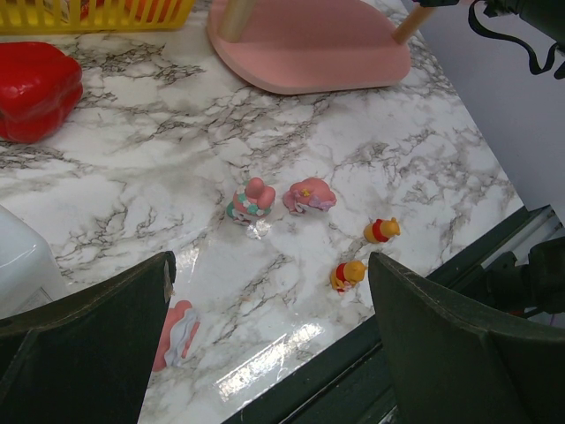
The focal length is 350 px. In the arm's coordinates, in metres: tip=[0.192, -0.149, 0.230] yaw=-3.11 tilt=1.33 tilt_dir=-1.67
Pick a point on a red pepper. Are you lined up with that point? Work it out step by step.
Red pepper: at (40, 79)
Where the gripper would land if lowered straight down: (188, 313)
Offset right in the image: about -0.146 m
Offset up in the image: about 0.181 m
Image right, in the arm's axes = (cos(yaw), sin(yaw)) = (cos(-3.11), sin(-3.11)) = (-1.000, -0.032)
Image up, in the arm's axes = (-sin(yaw), cos(yaw)) = (0.032, -1.000)
Move = offset right * image right + offset up * image up = -0.146 * (-1.000, -0.032) + 0.181 * (0.032, -1.000) = (0.152, -0.176) m
Target = tip + move = (0.192, -0.149) + (0.152, -0.176) = (0.344, -0.325) m
Distance to move = sqrt(0.152^2 + (-0.176)^2) = 0.233 m
Lined up (within 0.02 m)? 0.233 >= 0.02, so no
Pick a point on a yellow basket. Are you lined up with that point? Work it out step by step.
Yellow basket: at (32, 17)
Where the gripper would land if lowered straight down: (188, 313)
Offset right in the image: about -0.180 m
Offset up in the image: about 0.277 m
Image right, in the arm's axes = (cos(yaw), sin(yaw)) = (cos(-3.11), sin(-3.11)) = (-1.000, -0.032)
Image up, in the arm's axes = (-sin(yaw), cos(yaw)) = (0.032, -1.000)
Move = offset right * image right + offset up * image up = -0.180 * (-1.000, -0.032) + 0.277 * (0.032, -1.000) = (0.189, -0.271) m
Target = tip + move = (0.192, -0.149) + (0.189, -0.271) = (0.381, -0.420) m
Distance to move = sqrt(0.189^2 + (-0.271)^2) = 0.330 m
Lined up (within 0.02 m)? 0.330 >= 0.02, so no
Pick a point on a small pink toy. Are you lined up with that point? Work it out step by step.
Small pink toy: at (306, 194)
Where the gripper would land if lowered straight down: (188, 313)
Offset right in the image: about 0.117 m
Offset up in the image: about 0.137 m
Image right, in the arm's axes = (cos(yaw), sin(yaw)) = (cos(-3.11), sin(-3.11)) = (-1.000, -0.032)
Image up, in the arm's axes = (-sin(yaw), cos(yaw)) = (0.032, -1.000)
Move = offset right * image right + offset up * image up = 0.117 * (-1.000, -0.032) + 0.137 * (0.032, -1.000) = (-0.113, -0.141) m
Target = tip + move = (0.192, -0.149) + (-0.113, -0.141) = (0.079, -0.290) m
Distance to move = sqrt((-0.113)^2 + (-0.141)^2) = 0.181 m
Lined up (within 0.02 m)? 0.181 >= 0.02, so no
